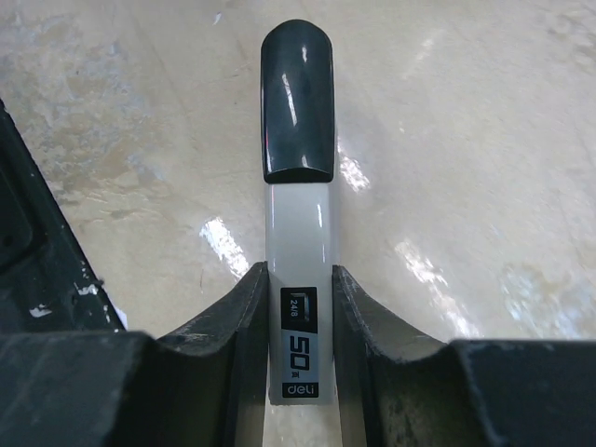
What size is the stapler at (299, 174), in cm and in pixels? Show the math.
True size ≈ 13.6 cm
Endpoints: (295, 19), (306, 404)
Size in pixels = sqrt((306 - 295)^2 + (404 - 19)^2) = 385 px
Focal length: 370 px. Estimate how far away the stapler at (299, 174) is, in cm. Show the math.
Depth = focal length * true size / size in pixels = 370 * 13.6 / 385 = 13.1 cm
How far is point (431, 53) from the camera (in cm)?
20.3
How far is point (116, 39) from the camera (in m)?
0.228
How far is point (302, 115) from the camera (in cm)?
12.6
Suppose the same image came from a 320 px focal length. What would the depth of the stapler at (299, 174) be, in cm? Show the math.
Depth = focal length * true size / size in pixels = 320 * 13.6 / 385 = 11.3 cm
